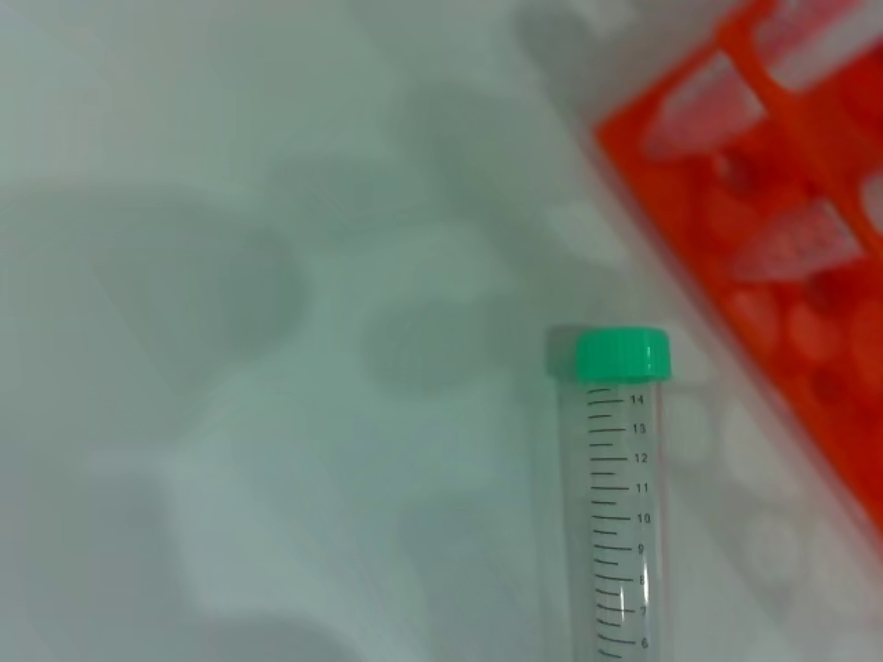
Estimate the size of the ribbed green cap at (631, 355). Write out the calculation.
True span ~ 1.8 cm
Edges: (577, 355), (669, 355)
Apparent span = 669 - 577 = 92 px
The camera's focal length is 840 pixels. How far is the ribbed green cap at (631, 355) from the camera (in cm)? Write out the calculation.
Depth = focal length * true span / apparent span = 840 * 1.8 / 92 = 16.4 cm
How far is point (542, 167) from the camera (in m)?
0.186
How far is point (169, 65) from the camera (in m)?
0.159
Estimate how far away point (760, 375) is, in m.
0.198
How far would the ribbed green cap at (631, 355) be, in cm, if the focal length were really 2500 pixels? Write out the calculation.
Depth = focal length * true span / apparent span = 2500 * 1.8 / 92 = 48.9 cm
